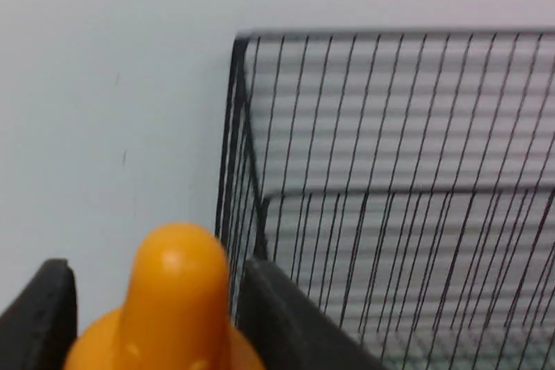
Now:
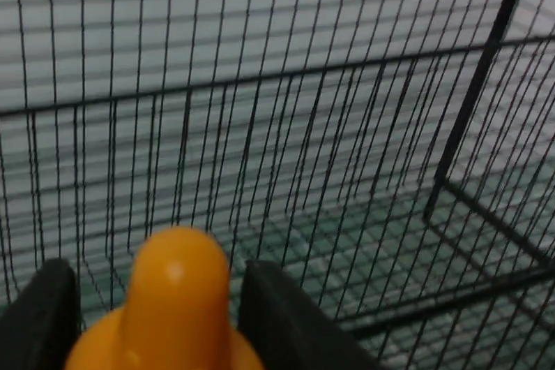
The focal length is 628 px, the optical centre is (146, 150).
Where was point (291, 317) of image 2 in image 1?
on the gripper
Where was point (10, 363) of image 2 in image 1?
on the gripper
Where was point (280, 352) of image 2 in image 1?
on the gripper
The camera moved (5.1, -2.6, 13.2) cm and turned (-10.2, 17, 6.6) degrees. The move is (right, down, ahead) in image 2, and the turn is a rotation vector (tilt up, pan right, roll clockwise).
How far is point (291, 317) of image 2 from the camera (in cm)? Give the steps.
In image 1: it moves with the camera, so can't triangulate
Estimated depth ≈ 9.2 cm
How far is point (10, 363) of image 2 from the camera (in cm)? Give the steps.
In image 1: it moves with the camera, so can't triangulate
Estimated depth ≈ 8.0 cm
